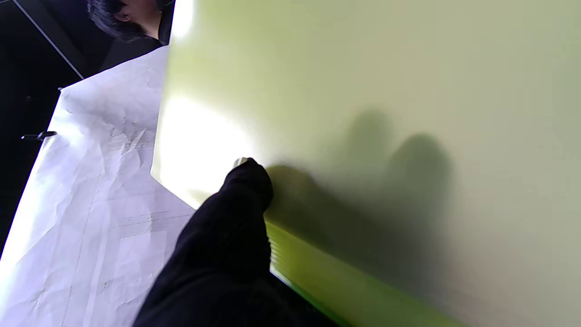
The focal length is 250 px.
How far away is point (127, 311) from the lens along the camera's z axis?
529 mm

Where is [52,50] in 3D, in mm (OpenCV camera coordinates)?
(-2313, -1225, 2424)

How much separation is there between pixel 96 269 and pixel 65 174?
1.138 ft

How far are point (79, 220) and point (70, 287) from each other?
16.9 cm

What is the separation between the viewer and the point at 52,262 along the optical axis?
60.3cm

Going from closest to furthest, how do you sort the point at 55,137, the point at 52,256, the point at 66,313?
the point at 66,313 → the point at 52,256 → the point at 55,137

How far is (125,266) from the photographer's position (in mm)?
575

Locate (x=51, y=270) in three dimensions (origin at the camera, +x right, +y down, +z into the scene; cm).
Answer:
(-57.0, 23.6, 59.3)

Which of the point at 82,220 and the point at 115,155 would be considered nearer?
the point at 82,220

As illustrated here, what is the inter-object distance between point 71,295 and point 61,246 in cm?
13.7

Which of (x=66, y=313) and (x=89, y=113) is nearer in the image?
(x=66, y=313)

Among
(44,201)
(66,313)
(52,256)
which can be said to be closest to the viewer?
(66,313)

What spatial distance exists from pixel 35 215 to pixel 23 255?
10.8 centimetres

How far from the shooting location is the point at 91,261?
59.0cm

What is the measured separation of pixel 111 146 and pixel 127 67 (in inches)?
11.98

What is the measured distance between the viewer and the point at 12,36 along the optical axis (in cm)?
222.0

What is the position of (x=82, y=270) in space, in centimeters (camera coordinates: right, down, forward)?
(-48.3, 23.0, 58.3)

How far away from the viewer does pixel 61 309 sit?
1.794 ft

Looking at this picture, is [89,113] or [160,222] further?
[89,113]

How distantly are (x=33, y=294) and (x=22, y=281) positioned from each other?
55 mm

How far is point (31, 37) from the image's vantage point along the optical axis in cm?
227.5

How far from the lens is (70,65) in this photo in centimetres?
252.0

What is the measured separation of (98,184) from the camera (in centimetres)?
69.8
